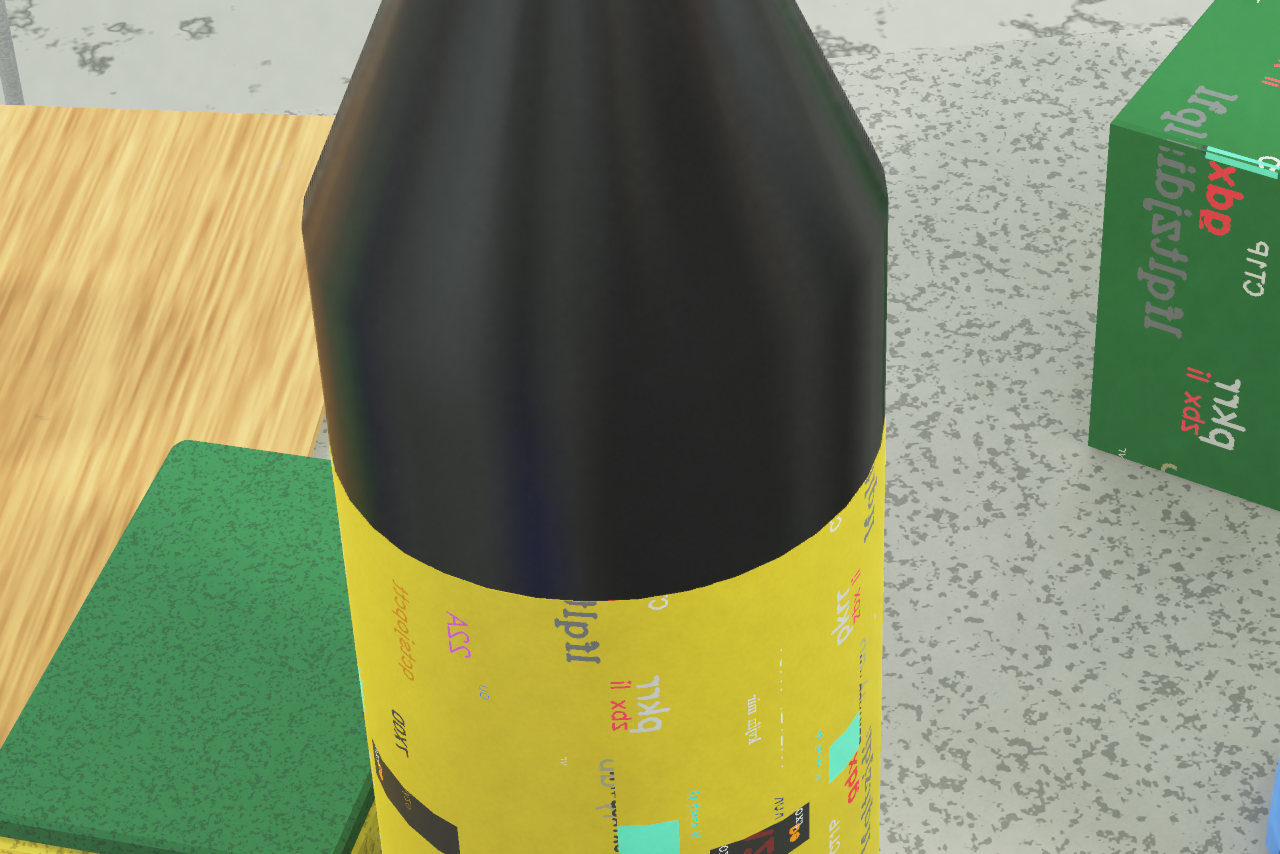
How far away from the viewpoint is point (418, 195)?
1.266 feet

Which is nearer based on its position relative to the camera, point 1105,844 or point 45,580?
point 1105,844

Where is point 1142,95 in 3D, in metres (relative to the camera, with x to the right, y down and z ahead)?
(0.096, -0.063, 0.611)

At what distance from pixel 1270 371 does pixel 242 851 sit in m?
0.224

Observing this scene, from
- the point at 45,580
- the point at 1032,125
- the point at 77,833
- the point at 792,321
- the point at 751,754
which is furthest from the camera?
the point at 1032,125

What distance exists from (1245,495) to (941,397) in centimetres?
6.9

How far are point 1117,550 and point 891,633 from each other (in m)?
0.051

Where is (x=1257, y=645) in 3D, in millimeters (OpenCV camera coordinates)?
(118, 42, 612)

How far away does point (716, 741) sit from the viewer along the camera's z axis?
16.84 inches

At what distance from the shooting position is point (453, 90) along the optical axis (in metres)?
0.380

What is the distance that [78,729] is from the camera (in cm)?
55.2

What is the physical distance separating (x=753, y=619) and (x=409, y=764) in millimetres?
60

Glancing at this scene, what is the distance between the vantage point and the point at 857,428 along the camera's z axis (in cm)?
41.5

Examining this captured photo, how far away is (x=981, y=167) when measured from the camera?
0.736 meters

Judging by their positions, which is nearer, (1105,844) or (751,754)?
(751,754)

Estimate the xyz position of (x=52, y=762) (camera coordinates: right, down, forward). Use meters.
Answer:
(-0.100, 0.057, 0.546)

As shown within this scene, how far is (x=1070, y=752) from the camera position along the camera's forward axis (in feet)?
1.941

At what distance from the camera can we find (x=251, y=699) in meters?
0.556

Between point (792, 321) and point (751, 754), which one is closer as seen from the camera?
point (792, 321)

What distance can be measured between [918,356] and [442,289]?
30.8cm

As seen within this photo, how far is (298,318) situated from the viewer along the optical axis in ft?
2.287

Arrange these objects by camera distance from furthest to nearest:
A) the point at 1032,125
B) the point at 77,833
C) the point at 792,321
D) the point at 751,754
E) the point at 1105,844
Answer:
the point at 1032,125, the point at 1105,844, the point at 77,833, the point at 751,754, the point at 792,321

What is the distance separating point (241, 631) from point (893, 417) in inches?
6.42
